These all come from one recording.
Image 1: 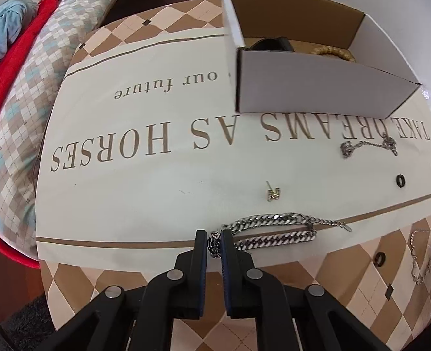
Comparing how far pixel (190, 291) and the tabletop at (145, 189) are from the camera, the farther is the tabletop at (145, 189).
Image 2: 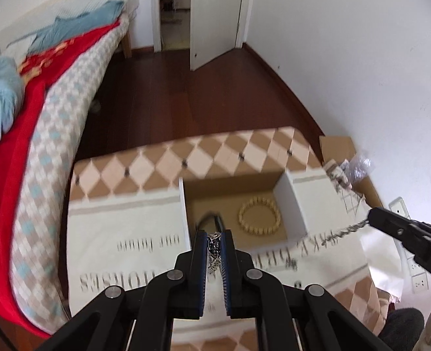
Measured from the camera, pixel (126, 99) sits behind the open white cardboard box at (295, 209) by 92.8 centimetres.
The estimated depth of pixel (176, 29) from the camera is 223.3 centimetres.
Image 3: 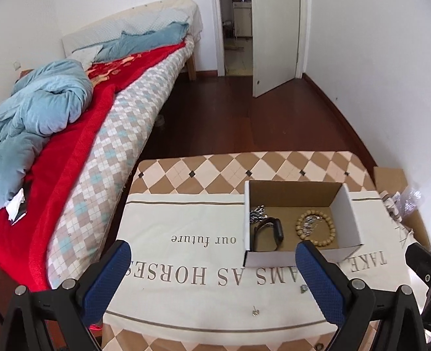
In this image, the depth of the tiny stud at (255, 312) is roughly 23.9 centimetres.
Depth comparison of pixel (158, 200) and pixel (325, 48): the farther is pixel (325, 48).
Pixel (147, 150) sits 121.6 centimetres from the camera.
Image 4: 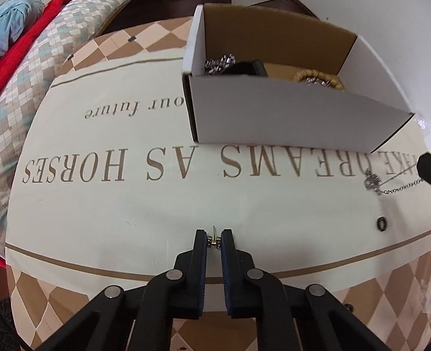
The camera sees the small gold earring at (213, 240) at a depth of 13.1 centimetres.
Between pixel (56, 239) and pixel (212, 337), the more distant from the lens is pixel (56, 239).
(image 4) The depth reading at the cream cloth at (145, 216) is 13.8 centimetres.
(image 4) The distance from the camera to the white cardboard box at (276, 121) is 12.9 centimetres.
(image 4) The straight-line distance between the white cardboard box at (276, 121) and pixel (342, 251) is 11.4 centimetres.
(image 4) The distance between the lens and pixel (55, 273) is 11.5 centimetres.
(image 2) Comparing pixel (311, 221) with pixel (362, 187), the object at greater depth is pixel (362, 187).
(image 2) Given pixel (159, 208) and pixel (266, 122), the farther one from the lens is pixel (266, 122).
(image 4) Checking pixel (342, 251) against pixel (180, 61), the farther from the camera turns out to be pixel (180, 61).
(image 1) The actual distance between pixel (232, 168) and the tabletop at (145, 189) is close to 7.1 centimetres.
